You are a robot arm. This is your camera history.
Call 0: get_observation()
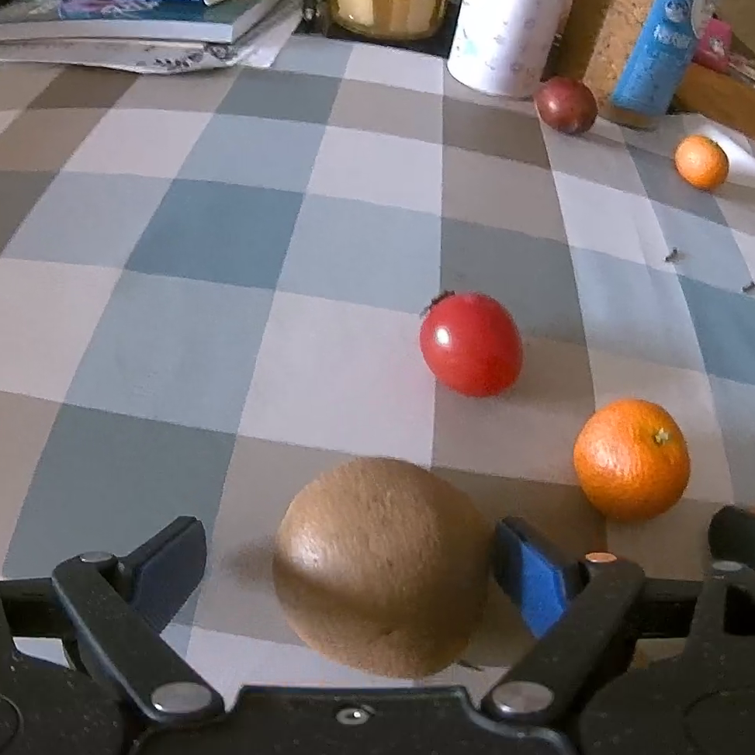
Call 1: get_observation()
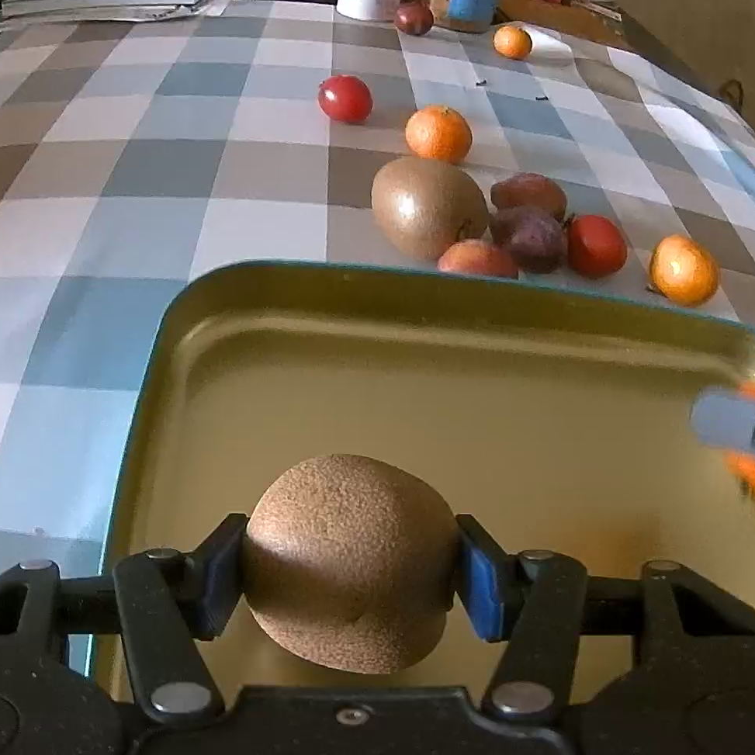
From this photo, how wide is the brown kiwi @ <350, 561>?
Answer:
5.0cm.
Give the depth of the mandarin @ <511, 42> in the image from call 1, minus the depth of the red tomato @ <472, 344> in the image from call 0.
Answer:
29.4cm.
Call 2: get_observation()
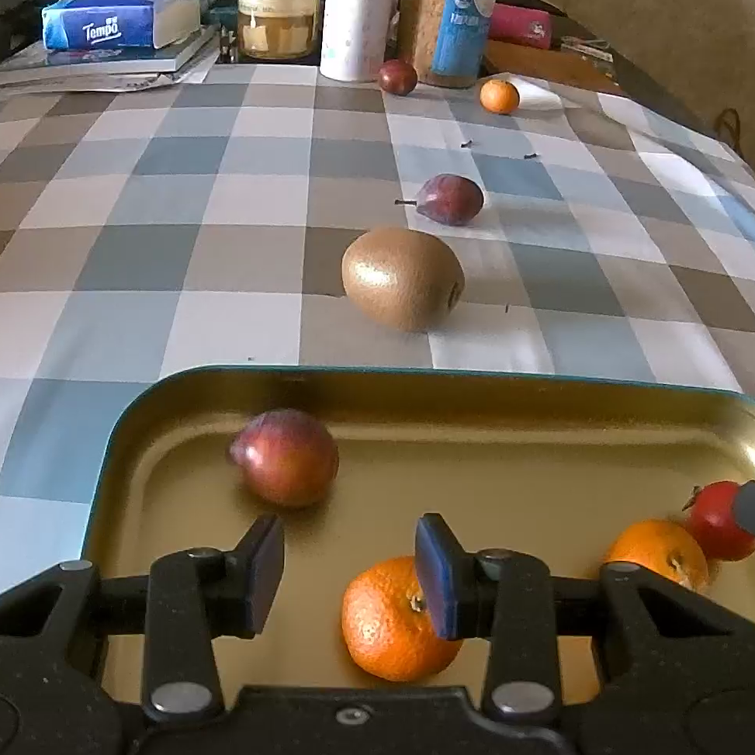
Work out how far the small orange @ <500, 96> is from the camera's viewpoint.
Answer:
49.6cm.
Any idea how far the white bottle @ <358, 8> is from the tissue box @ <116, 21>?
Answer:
26.8cm.
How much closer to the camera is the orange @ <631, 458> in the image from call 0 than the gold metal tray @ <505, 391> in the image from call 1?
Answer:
7.8cm.
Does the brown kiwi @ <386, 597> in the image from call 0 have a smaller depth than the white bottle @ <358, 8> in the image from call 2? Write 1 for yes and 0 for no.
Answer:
1
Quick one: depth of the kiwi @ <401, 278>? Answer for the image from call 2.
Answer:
25.7cm.
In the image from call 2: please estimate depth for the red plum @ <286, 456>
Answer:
20.2cm.
